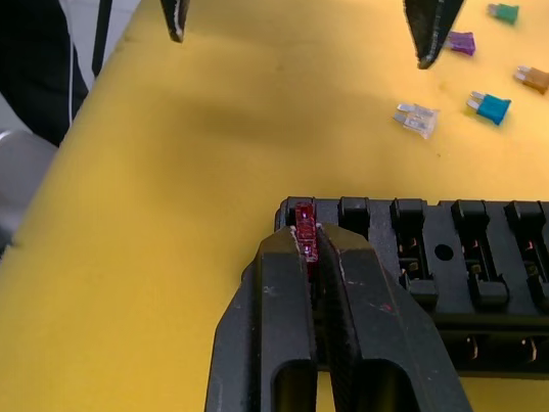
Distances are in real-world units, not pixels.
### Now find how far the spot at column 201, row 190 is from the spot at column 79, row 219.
4.1 cm

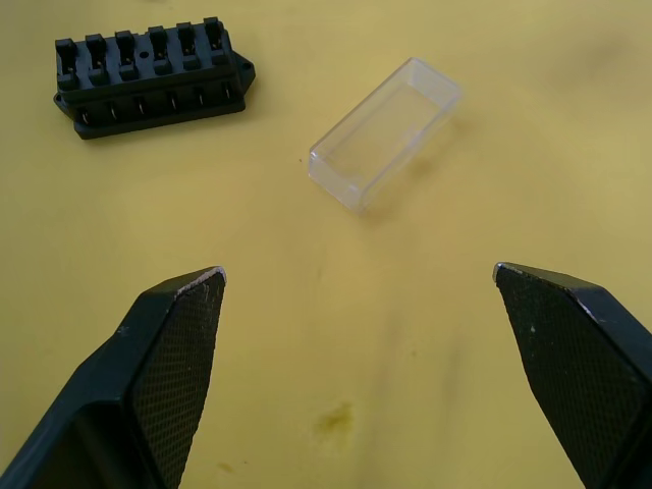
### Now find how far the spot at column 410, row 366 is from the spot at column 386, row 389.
1.4 cm

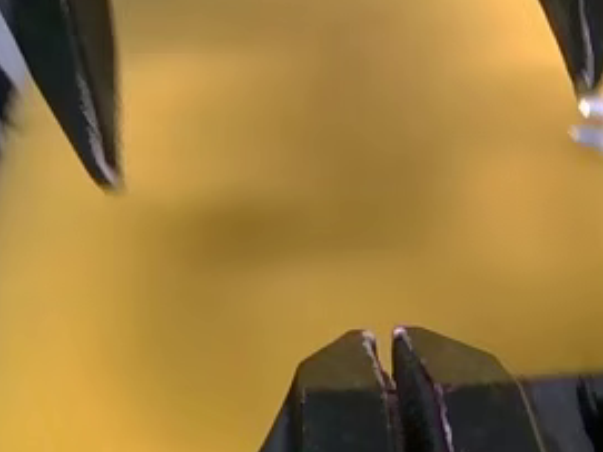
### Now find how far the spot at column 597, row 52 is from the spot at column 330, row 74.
8.2 cm

